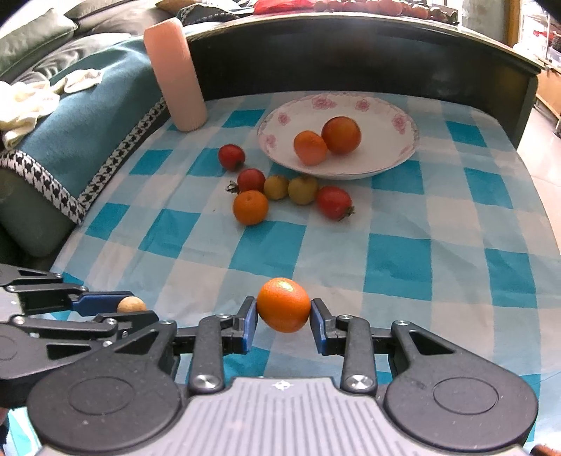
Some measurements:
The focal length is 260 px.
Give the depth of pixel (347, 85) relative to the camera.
Approximately 35.8 cm.
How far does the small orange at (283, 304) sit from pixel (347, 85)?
Straight line: 38.2 cm.
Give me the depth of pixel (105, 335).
About 11.9 cm.
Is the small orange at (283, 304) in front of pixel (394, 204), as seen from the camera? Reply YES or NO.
YES
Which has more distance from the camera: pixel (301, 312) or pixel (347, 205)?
Pixel (347, 205) is more distant.
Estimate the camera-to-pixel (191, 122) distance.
Around 36.7 cm.
